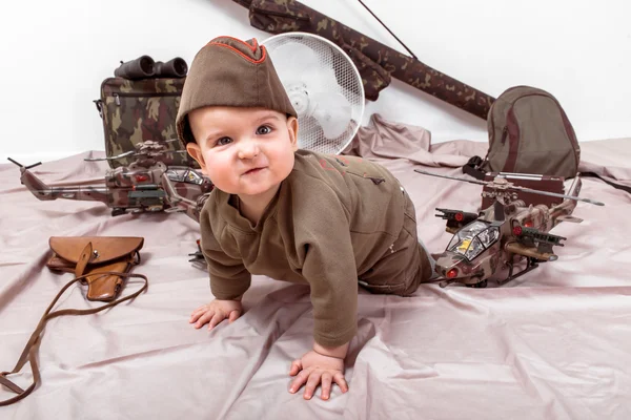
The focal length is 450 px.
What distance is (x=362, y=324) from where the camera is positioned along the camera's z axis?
3.31 feet

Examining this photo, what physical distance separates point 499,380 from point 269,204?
0.54 metres

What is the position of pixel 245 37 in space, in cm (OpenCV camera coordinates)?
(-39, -95, 247)

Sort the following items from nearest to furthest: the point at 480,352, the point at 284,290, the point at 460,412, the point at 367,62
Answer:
1. the point at 460,412
2. the point at 480,352
3. the point at 284,290
4. the point at 367,62

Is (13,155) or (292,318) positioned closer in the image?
(292,318)

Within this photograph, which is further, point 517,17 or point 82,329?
point 517,17

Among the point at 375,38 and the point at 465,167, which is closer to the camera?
the point at 465,167

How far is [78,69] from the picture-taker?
242 centimetres

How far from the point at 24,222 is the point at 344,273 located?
1.42m

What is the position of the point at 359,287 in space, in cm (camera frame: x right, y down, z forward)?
(11, 20, 117)

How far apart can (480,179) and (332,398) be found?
4.77ft

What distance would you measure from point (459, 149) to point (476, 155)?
28 cm

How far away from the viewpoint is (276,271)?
3.05 feet

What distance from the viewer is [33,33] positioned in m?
2.33

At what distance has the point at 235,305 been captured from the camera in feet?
3.51

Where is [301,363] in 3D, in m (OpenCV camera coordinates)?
(-0.03, 0.30, 0.88)

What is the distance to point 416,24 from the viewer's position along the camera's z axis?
8.07 ft

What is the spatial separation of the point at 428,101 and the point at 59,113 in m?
2.10

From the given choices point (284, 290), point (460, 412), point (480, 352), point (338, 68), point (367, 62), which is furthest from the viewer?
point (367, 62)

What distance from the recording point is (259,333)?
1.00 m

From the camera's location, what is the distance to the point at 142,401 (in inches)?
32.3

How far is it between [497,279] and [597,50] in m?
2.00

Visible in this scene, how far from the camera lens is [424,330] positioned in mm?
1000
